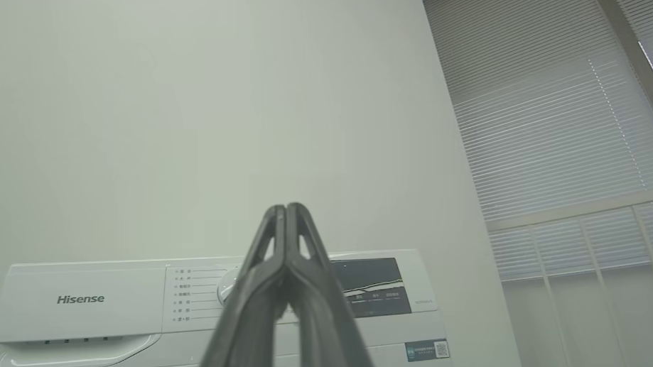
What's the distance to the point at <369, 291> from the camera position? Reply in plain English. Roughly 53.2 cm from the viewpoint.
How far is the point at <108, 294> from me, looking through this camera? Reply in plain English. Depth: 42.0 cm.
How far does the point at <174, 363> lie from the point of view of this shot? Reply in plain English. The camera is 40.8 cm from the point at <174, 363>.
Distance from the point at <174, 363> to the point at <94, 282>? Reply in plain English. Looks like 14.9 cm.
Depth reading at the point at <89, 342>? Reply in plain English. It's 38.8 cm away.
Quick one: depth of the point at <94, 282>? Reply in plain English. That's 42.1 cm.
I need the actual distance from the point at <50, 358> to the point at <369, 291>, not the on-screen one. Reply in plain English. I get 42.5 cm.
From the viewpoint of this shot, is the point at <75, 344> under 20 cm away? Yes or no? no
